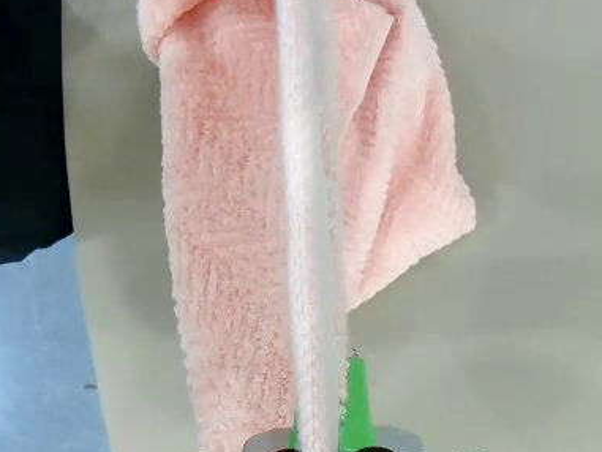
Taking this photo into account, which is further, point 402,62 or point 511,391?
point 511,391

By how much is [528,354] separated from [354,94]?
263 millimetres

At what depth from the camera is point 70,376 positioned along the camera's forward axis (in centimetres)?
167.1

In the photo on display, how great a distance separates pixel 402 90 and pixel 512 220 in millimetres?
144

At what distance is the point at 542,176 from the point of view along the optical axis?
0.43m

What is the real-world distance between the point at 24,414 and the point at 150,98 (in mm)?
1677

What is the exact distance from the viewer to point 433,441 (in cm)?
48.7

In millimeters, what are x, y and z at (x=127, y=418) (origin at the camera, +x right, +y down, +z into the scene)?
(-185, 200, 564)

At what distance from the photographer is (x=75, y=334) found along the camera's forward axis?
5.374ft

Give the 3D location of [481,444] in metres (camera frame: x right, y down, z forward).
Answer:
(0.162, 0.198, 0.476)

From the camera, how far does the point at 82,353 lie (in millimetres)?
1642

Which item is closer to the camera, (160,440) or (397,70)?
(397,70)

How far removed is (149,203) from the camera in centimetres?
51.8

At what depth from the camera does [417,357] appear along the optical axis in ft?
1.57

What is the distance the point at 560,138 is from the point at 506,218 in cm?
7.9

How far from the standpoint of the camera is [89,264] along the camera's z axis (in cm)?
54.6

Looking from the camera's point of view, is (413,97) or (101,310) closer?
(413,97)

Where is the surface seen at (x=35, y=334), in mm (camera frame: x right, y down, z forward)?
(-849, 338, 1678)

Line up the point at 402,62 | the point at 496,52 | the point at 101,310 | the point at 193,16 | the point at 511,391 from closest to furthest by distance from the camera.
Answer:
1. the point at 193,16
2. the point at 402,62
3. the point at 496,52
4. the point at 511,391
5. the point at 101,310

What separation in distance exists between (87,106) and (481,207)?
1.221 ft

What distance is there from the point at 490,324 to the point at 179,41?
0.33m

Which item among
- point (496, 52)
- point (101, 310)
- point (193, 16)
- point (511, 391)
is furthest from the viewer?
point (101, 310)

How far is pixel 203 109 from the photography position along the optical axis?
12.21 inches
